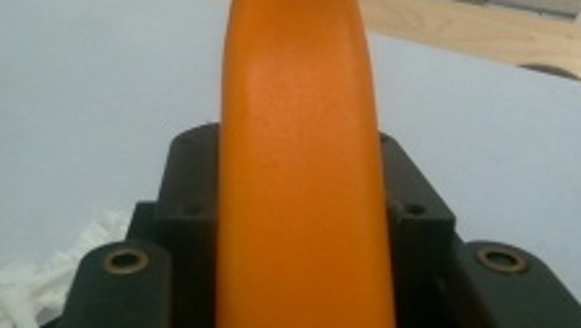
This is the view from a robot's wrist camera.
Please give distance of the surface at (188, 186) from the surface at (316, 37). about 3.0cm
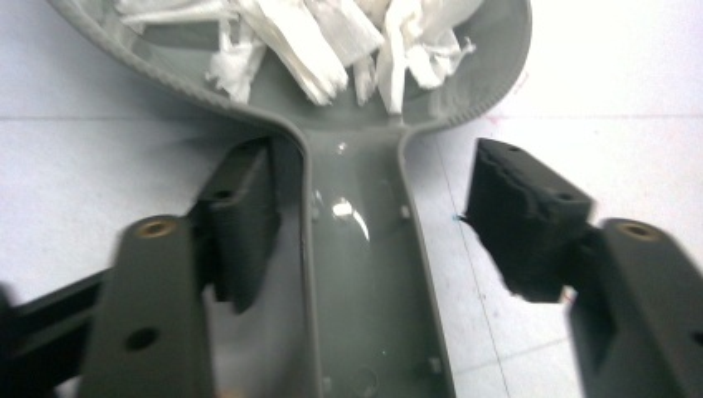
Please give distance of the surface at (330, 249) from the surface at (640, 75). about 22.4cm
